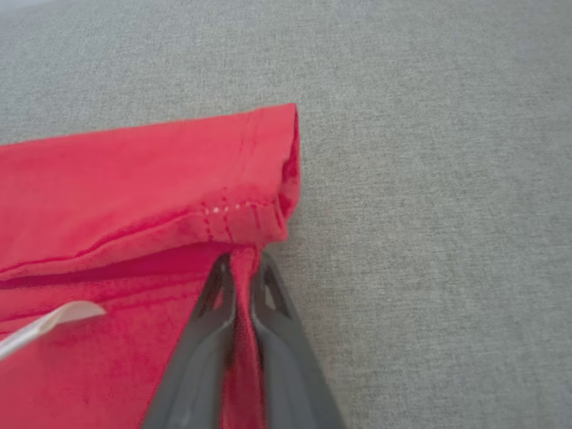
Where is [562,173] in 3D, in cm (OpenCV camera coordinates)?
(11.0, -1.6, 14.9)

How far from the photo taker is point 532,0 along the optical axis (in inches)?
8.45

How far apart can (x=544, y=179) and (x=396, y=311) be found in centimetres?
8.3

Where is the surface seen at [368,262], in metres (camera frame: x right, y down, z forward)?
(0.030, 0.018, 0.135)

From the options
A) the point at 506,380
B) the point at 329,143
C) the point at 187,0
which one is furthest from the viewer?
the point at 187,0

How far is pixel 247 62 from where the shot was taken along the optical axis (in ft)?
0.628

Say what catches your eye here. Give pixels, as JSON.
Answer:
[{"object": "small white label", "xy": [23, 335]}]

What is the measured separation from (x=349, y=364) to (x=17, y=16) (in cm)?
32.1

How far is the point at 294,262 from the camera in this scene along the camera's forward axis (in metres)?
0.135

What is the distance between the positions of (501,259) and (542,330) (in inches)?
1.03

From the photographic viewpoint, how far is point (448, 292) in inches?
5.13

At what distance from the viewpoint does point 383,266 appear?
0.441 feet

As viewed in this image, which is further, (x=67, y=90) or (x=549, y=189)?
(x=67, y=90)

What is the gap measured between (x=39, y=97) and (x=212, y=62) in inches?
3.80

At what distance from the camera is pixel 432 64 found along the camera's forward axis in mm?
185

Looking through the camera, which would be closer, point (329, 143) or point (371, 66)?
point (329, 143)

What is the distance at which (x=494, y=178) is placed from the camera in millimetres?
150

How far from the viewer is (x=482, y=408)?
111 mm
